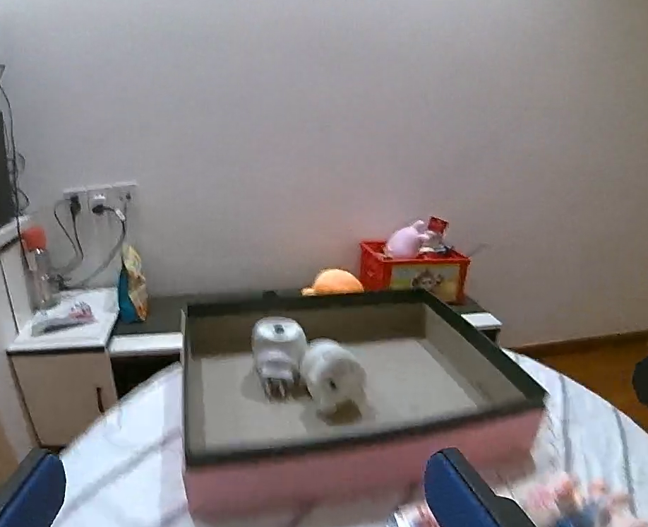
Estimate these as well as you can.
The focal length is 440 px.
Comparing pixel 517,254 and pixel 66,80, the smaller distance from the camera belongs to pixel 66,80.
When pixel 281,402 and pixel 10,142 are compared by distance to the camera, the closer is pixel 281,402.
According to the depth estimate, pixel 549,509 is 21.5cm from the camera.
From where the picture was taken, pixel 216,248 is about 139.4cm away.
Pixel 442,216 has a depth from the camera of 157.8cm.
